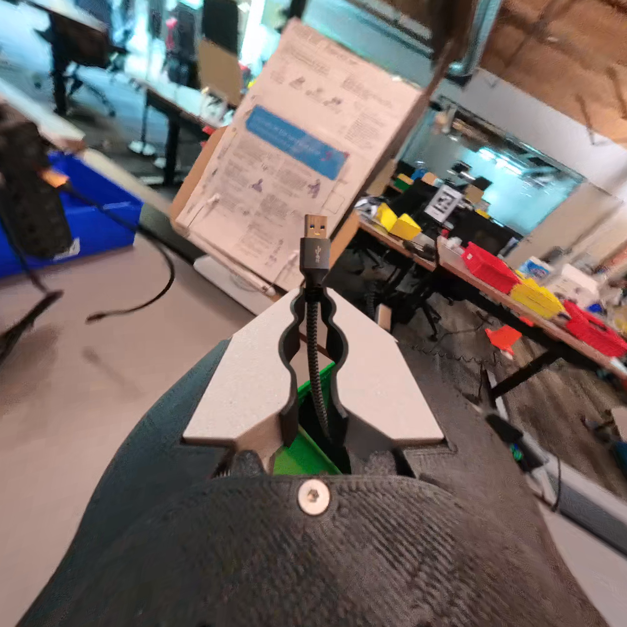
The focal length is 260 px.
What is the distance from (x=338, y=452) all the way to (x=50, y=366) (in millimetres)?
423

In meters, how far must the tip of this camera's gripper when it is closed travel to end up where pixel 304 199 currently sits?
0.394

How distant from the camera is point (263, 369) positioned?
0.082 meters

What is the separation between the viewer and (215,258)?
0.506 m

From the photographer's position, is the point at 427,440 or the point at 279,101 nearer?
the point at 427,440

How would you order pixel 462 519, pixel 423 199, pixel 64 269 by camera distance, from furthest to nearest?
pixel 423 199 → pixel 64 269 → pixel 462 519

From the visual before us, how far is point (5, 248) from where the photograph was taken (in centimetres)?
37.8

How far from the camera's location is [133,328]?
436 mm

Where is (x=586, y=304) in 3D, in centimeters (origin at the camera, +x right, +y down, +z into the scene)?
(187.3, -6.2, 180.6)

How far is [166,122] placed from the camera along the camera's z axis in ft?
12.267

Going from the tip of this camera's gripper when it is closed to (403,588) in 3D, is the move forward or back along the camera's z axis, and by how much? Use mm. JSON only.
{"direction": "back", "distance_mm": 113}

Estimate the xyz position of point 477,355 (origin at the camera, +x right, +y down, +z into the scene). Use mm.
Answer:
(1655, 422, 2648)

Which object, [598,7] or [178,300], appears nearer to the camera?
[178,300]

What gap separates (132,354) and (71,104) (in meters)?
4.031

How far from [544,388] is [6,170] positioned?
3.814m

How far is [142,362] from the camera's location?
15.81 inches

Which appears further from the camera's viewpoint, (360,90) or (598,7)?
(598,7)

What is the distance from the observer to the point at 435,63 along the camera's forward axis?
4842 millimetres

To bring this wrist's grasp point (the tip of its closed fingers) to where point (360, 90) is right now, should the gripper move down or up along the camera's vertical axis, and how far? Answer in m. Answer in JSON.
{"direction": "up", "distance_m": 0.398}

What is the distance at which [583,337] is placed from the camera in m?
1.560

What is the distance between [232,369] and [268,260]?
1.450ft

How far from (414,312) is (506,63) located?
19.425ft

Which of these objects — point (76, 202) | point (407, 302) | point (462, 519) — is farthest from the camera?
point (407, 302)

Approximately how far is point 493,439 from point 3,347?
504 mm

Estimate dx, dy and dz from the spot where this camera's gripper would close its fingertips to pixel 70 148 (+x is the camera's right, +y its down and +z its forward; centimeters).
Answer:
(-69.5, -45.7, 60.0)

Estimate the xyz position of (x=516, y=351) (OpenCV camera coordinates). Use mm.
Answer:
(2463, 459, 3198)

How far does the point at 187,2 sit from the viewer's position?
203.4 centimetres
